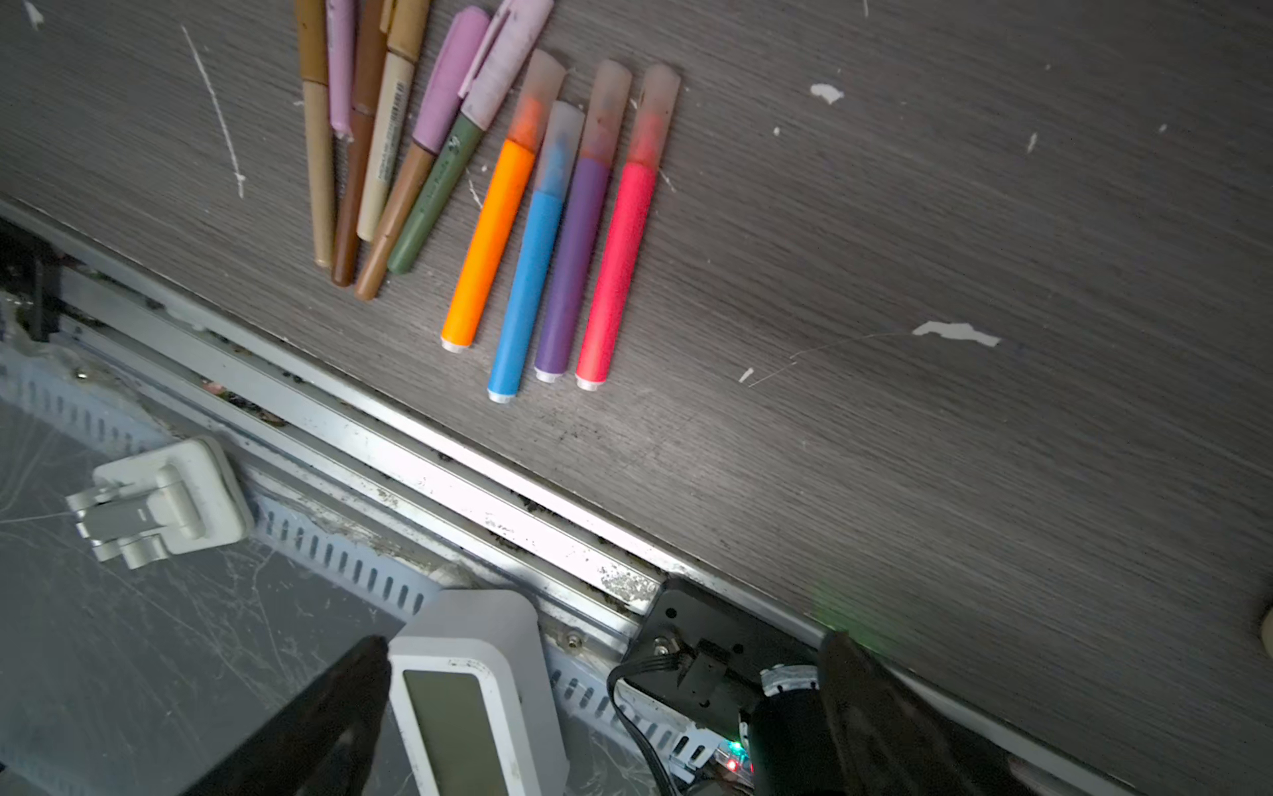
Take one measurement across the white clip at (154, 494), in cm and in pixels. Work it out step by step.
Physical span ≈ 6.6 cm
Edge pixels: (142, 452), (173, 554)
Span in pixels = √((173 − 142)² + (554 − 452)²) = 107 px
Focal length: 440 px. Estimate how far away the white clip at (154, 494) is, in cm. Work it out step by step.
Distance = focal length × physical span ÷ span in pixels = 440 × 6.6 ÷ 107 = 27.1 cm
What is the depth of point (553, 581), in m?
0.263
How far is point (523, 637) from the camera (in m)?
0.245
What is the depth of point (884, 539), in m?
0.223
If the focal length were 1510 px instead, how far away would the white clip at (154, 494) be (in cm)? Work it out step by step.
Distance = focal length × physical span ÷ span in pixels = 1510 × 6.6 ÷ 107 = 93.1 cm
